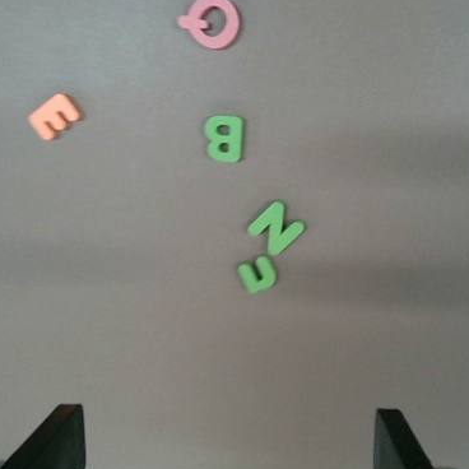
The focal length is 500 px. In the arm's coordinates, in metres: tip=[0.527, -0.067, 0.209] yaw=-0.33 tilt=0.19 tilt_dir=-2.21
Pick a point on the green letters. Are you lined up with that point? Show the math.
Green letters: at (273, 227)
Where the gripper would land: (263, 254)
Offset right in the picture: about 0.008 m
Offset up in the picture: about 0.021 m
Picture right, in the arm's axes = (cos(yaw), sin(yaw)) = (cos(-0.33), sin(-0.33)) = (0.946, -0.324)
Picture up, in the arm's axes = (-sin(yaw), cos(yaw)) = (0.324, 0.946)
Move = offset right * picture right + offset up * picture up = 0.008 * (0.946, -0.324) + 0.021 * (0.324, 0.946) = (0.014, 0.017) m
New position = tip + move = (0.527, -0.067) + (0.014, 0.017) = (0.541, -0.050) m
Distance to move = sqrt(0.014^2 + 0.017^2) = 0.022 m
Lined up (within 0.02 m)? 0.022 >= 0.02, so no
